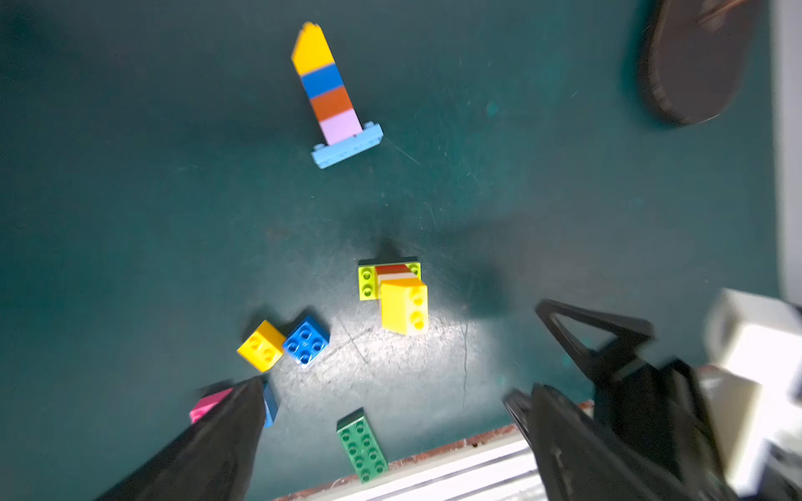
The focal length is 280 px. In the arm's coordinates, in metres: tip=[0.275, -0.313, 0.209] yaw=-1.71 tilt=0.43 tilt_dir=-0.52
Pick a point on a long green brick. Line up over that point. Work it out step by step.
Long green brick: pixel (357, 439)
Spot straight below the gripper: (365, 283)
Gap right in the picture ≈ -0.008 m
Gap up in the picture ≈ -0.156 m
Picture right, in the arm's axes = (cos(yaw), sin(yaw)) = (cos(-1.71), sin(-1.71)) = (-0.139, -0.990)
Picture up, in the arm's axes = (-sin(yaw), cos(yaw)) = (0.990, -0.139)
Move = gap right * picture right + gap up * picture up = -0.008 * (-0.139, -0.990) + (-0.156) * (0.990, -0.139) = (-0.153, 0.030) m
Target = tip + move = (0.275, -0.313) + (-0.153, 0.030) = (0.122, -0.283) m
Length of the move = sqrt((-0.153)^2 + 0.030^2) = 0.156 m
Lined up before the move (within 0.02 m)? 0.156 >= 0.02, so no
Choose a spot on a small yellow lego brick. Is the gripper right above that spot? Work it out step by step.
Small yellow lego brick: pixel (260, 350)
Spot straight below the gripper: (365, 283)
Gap right in the picture ≈ -0.096 m
Gap up in the picture ≈ -0.051 m
Picture right, in the arm's axes = (cos(yaw), sin(yaw)) = (cos(-1.71), sin(-1.71)) = (-0.139, -0.990)
Picture up, in the arm's axes = (-sin(yaw), cos(yaw)) = (0.990, -0.139)
Move = gap right * picture right + gap up * picture up = -0.096 * (-0.139, -0.990) + (-0.051) * (0.990, -0.139) = (-0.037, 0.102) m
Target = tip + move = (0.275, -0.313) + (-0.037, 0.102) = (0.238, -0.211) m
Length of the move = sqrt((-0.037)^2 + 0.102^2) = 0.109 m
Lined up (within 0.02 m)? 0.109 >= 0.02, so no
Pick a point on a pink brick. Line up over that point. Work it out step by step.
Pink brick: pixel (341, 126)
Spot straight below the gripper: (365, 283)
Gap right in the picture ≈ -0.021 m
Gap up in the picture ≈ 0.136 m
Picture right, in the arm's axes = (cos(yaw), sin(yaw)) = (cos(-1.71), sin(-1.71)) = (-0.139, -0.990)
Picture up, in the arm's axes = (-sin(yaw), cos(yaw)) = (0.990, -0.139)
Move = gap right * picture right + gap up * picture up = -0.021 * (-0.139, -0.990) + 0.136 * (0.990, -0.139) = (0.138, 0.002) m
Target = tip + move = (0.275, -0.313) + (0.138, 0.002) = (0.413, -0.311) m
Length of the move = sqrt(0.138^2 + 0.002^2) = 0.138 m
Lined up before the move (within 0.02 m)? 0.138 >= 0.02, so no
